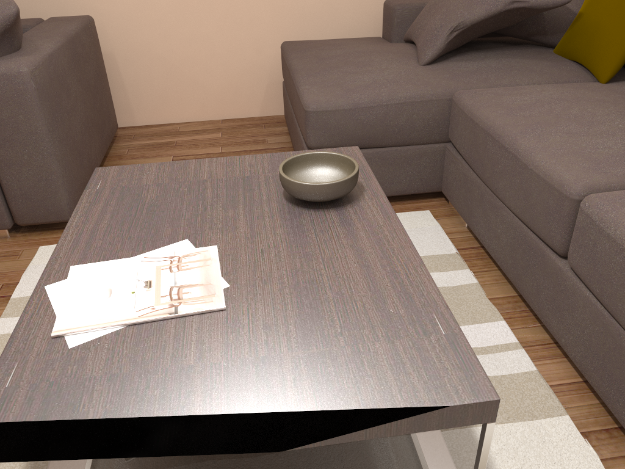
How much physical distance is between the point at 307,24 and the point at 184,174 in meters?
2.26

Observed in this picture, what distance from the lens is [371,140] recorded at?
2.42 m

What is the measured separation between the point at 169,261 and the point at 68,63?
5.97 feet

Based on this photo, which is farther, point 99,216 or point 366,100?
point 366,100

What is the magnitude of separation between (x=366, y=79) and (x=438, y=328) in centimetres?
170

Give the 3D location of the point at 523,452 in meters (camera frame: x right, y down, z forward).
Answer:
(0.56, 0.57, 1.43)

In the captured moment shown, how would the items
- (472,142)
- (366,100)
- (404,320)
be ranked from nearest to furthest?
(404,320), (472,142), (366,100)

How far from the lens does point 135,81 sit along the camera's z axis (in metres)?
3.58

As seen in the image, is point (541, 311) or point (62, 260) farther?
point (541, 311)

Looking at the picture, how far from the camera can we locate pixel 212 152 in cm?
327

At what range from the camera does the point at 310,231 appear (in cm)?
135

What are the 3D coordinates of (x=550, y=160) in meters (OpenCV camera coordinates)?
(0.74, -0.23, 1.69)

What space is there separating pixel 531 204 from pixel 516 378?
0.55 meters

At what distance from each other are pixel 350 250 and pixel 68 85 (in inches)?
76.4

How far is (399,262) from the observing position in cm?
122

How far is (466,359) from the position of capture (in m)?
0.95

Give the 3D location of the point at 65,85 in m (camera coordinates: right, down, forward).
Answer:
(-1.15, -0.69, 2.52)

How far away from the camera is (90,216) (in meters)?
1.45

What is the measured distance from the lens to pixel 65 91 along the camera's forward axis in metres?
2.51

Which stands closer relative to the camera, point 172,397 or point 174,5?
point 172,397

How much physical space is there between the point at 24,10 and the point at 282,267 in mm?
3023

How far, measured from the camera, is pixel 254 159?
1744mm

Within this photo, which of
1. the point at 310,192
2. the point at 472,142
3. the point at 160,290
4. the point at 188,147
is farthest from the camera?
the point at 188,147
